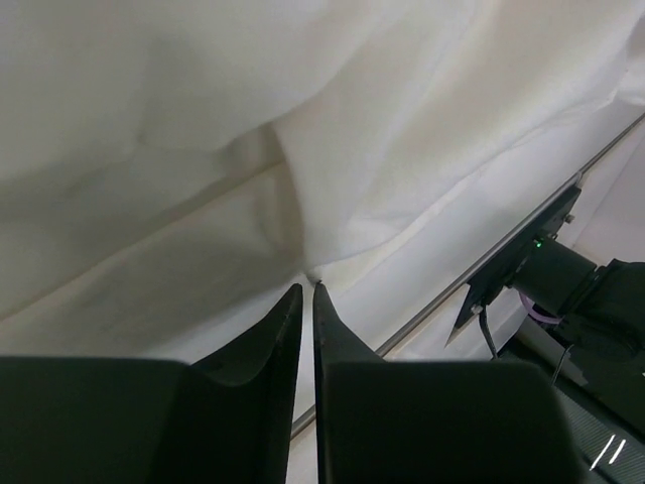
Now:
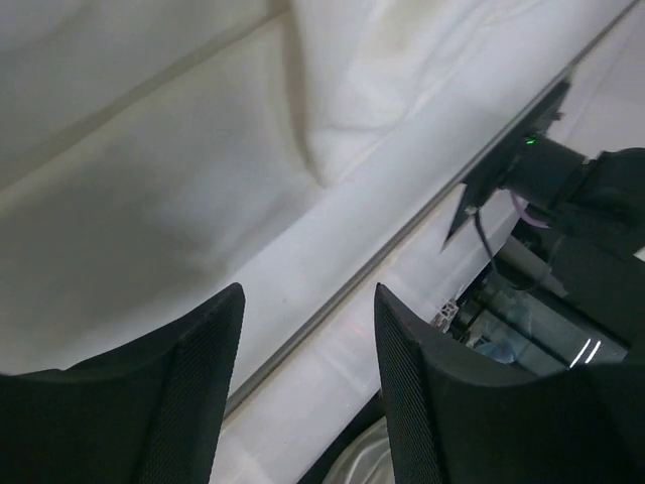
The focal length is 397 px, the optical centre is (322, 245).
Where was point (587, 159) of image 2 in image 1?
[596, 267]
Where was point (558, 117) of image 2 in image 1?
[569, 220]
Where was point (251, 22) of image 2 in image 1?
[246, 174]
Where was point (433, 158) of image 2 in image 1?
[437, 264]
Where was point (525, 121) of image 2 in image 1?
[534, 223]
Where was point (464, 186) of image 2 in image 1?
[468, 286]
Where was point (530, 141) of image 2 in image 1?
[538, 244]
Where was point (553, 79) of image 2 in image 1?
[564, 184]
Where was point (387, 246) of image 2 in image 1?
[386, 345]
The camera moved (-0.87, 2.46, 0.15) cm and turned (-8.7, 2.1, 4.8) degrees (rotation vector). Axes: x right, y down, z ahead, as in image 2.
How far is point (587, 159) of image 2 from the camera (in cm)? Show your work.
Same point in image 1: (596, 267)
Lens distortion: small
Corrected for the turn = (596, 267) rotated by (8.7, -2.1, -4.8) degrees = (575, 185)
Parallax in y = 185 − 159 = 26 px
Pixels from centre = 185 − 245 = -60 px
Depth = (focal length × move down − pixels from centre × move ahead) / parallax = (397 × 2.46 − (-60) × 0.15) / 26 = (976.62 − (-9)) / 26 = 985.62 / 26 = 37.9 cm
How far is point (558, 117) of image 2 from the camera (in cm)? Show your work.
Same point in image 1: (569, 220)
Lens distortion: small
Corrected for the turn = (569, 220) rotated by (8.7, -2.1, -4.8) degrees = (550, 139)
Parallax in y = 139 − 117 = 22 px
Pixels from centre = 139 − 245 = -106 px
Depth = (focal length × move down − pixels from centre × move ahead) / parallax = (397 × 2.46 − (-106) × 0.15) / 22 = (976.62 − (-15.9)) / 22 = 992.52 / 22 = 45.1 cm
